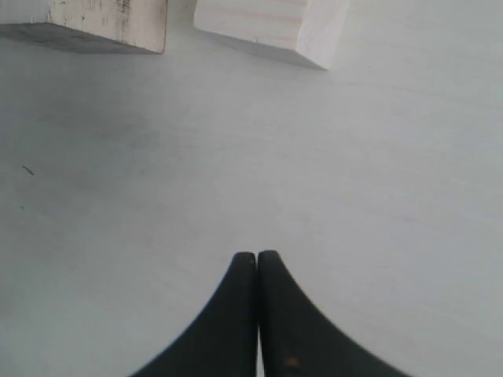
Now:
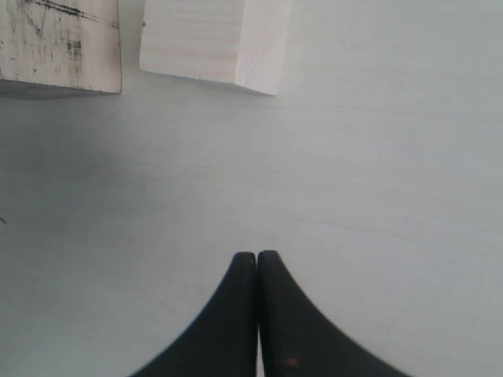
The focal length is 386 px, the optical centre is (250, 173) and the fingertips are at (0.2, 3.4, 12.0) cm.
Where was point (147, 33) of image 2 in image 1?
out of view
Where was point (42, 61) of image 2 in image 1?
[91, 9]
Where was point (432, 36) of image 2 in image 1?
out of view
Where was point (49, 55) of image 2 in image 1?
[98, 3]
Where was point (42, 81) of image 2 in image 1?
[89, 30]
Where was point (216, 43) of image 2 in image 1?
[281, 4]
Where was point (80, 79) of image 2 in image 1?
[125, 33]
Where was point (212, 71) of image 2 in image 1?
[272, 34]
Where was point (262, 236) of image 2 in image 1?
[296, 216]
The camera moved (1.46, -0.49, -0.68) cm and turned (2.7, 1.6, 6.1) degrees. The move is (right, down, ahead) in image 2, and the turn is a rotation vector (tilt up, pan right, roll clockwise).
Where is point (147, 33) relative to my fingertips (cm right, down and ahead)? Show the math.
In image 1: out of view, so can't triangulate
Estimated depth ≈ 17.3 cm
Right of the camera = (x − centre x) × depth ÷ focal length = (147 − 250) × 17.3 ÷ 386 = -4.6 cm
Down from the camera = (y − centre y) × depth ÷ focal length = (33 − 173) × 17.3 ÷ 386 = -6.3 cm
Offset = (right, down, depth) − fingertips = (-4.6, -6.3, 17.3) − (0.2, 3.4, 12.0) = (-4.8, -9.7, 5.3) cm
Would the fingertips close on that exact spot? no
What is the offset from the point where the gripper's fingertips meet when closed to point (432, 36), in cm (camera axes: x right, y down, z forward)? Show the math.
In image 1: out of view, so can't triangulate
Estimated depth ≈ 17.0 cm
Right of the camera ≈ 7.9 cm
Down from the camera ≈ -5.9 cm
Offset = (right, down, depth) − fingertips = (7.9, -5.9, 17.0) − (0.2, 3.4, 12.0) = (7.7, -9.3, 5.0) cm
Would the fingertips close on that exact spot? no
